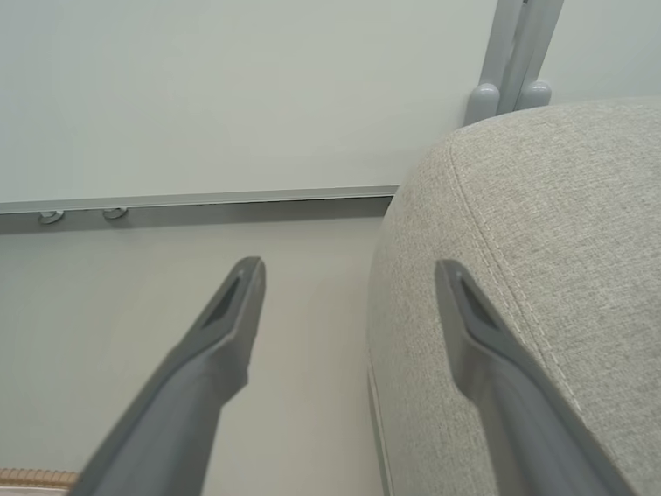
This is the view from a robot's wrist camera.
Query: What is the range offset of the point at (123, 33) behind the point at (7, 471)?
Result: about 15.8 centimetres
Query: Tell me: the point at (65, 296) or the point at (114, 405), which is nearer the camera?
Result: the point at (114, 405)
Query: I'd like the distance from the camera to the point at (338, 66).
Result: about 51.7 centimetres
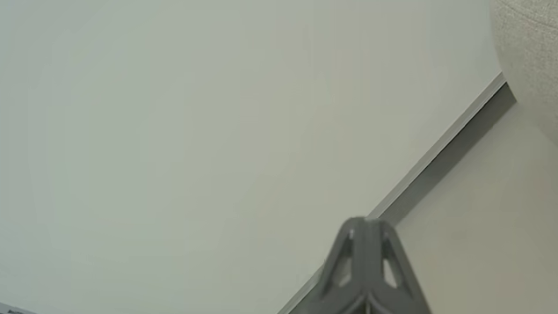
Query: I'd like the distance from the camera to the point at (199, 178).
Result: about 71.3 centimetres
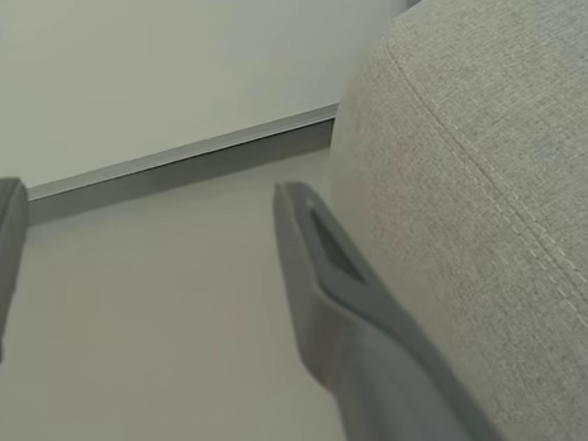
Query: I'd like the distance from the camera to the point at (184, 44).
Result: about 66.0 centimetres
